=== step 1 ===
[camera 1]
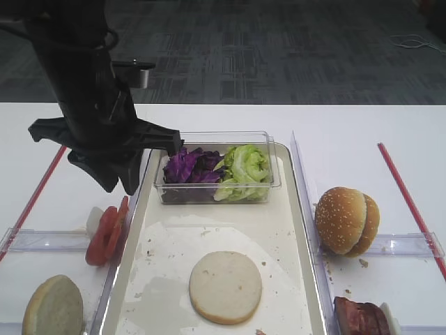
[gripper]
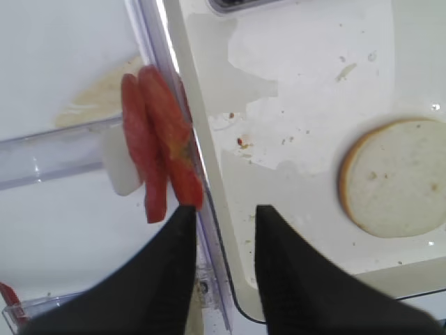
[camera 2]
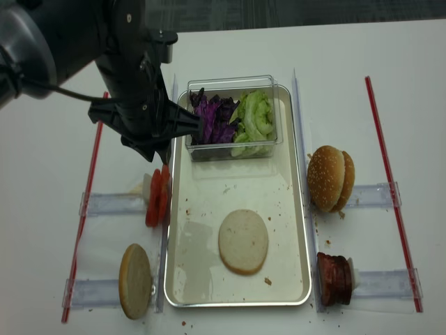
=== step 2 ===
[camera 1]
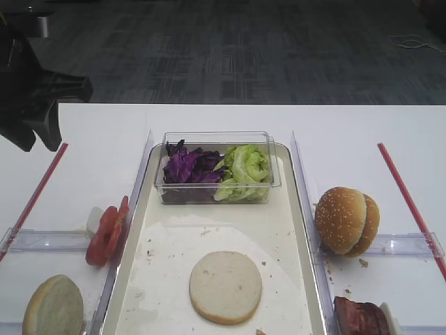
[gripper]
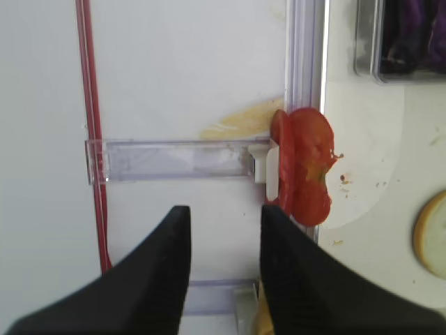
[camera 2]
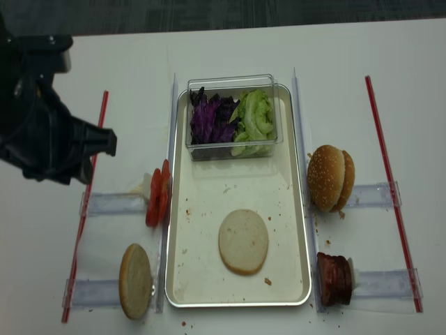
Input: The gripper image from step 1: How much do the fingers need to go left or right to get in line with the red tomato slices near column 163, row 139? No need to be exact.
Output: Best guess: 3cm left.
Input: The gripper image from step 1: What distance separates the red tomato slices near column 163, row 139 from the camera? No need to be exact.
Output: The camera is 20cm from the red tomato slices near column 163, row 139.
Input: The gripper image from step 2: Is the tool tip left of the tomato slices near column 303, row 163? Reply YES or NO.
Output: YES
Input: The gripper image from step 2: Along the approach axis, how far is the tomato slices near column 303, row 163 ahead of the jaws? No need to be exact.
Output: Something like 13cm.
